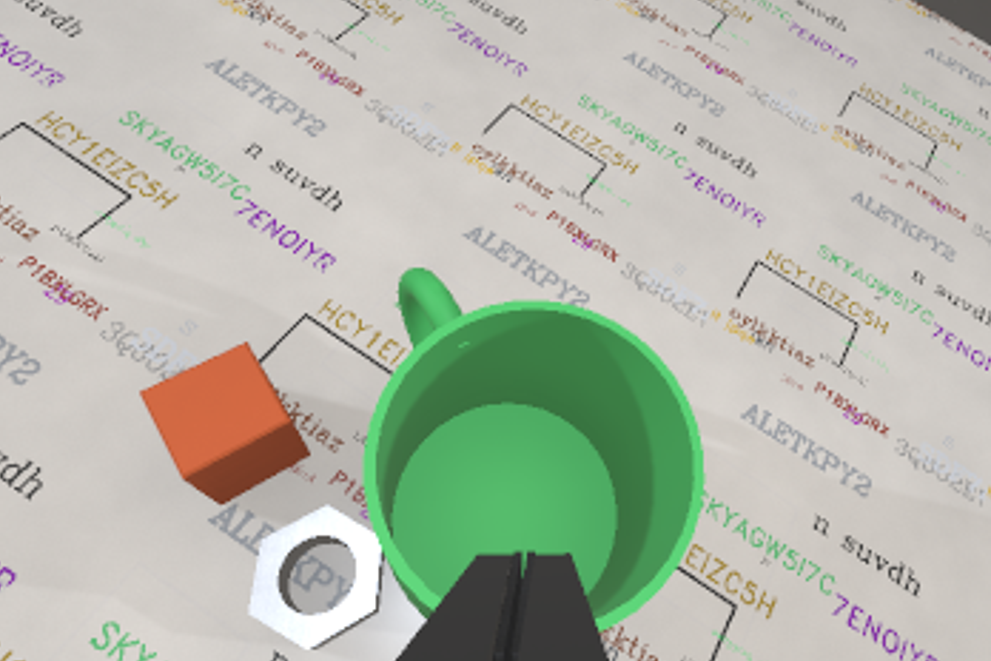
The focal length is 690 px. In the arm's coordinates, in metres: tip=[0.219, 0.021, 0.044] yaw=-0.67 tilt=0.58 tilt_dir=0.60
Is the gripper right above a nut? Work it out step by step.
Nut: pixel (289, 557)
Spot straight below the gripper: (478, 615)
Error right in the picture ≈ -0.065 m
Error up in the picture ≈ 0.017 m
Picture right, in the arm's axes = (cos(yaw), sin(yaw)) = (cos(-0.67), sin(-0.67)) = (0.784, -0.621)
Picture up, in the arm's axes = (-sin(yaw), cos(yaw)) = (0.621, 0.784)
Move = error right * picture right + error up * picture up = -0.065 * (0.784, -0.621) + 0.017 * (0.621, 0.784) = (-0.040, 0.054) m
Goal = tip + move = (0.219, 0.021) + (-0.040, 0.054) = (0.179, 0.075) m
Distance to move = sqrt((-0.040)^2 + 0.054^2) = 0.067 m
Lined up (within 0.02 m)? 0.067 >= 0.02, so no
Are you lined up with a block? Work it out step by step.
Block: pixel (226, 425)
Spot straight below the gripper: (478, 615)
Error right in the picture ≈ -0.085 m
Error up in the picture ≈ 0.053 m
Picture right, in the arm's axes = (cos(yaw), sin(yaw)) = (cos(-0.67), sin(-0.67)) = (0.784, -0.621)
Picture up, in the arm's axes = (-sin(yaw), cos(yaw)) = (0.621, 0.784)
Move = error right * picture right + error up * picture up = -0.085 * (0.784, -0.621) + 0.053 * (0.621, 0.784) = (-0.034, 0.094) m
Goal = tip + move = (0.219, 0.021) + (-0.034, 0.094) = (0.185, 0.115) m
Distance to move = sqrt((-0.034)^2 + 0.094^2) = 0.100 m
Lined up (within 0.02 m)? 0.100 >= 0.02, so no
